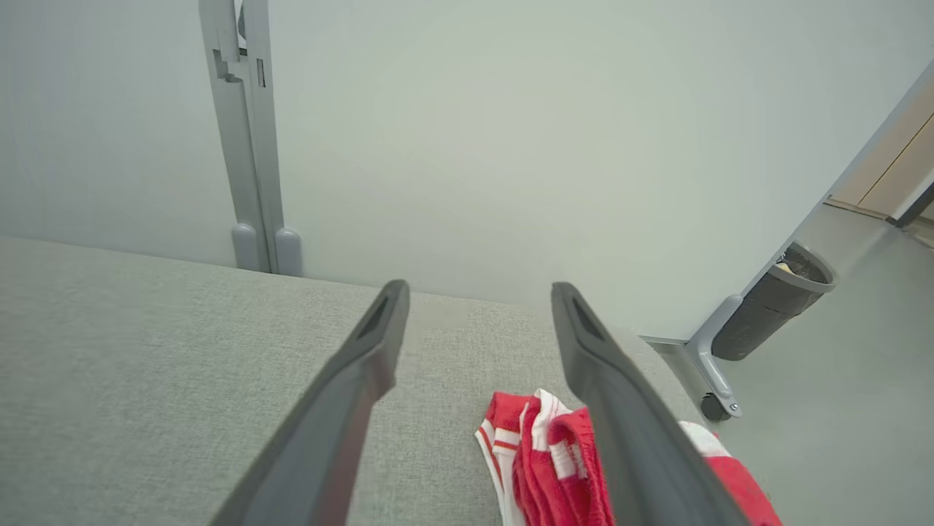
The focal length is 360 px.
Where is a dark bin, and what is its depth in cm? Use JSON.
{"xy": [786, 293], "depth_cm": 82.7}
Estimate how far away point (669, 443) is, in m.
0.061
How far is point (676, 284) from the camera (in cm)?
76.6
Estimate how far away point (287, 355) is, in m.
0.281
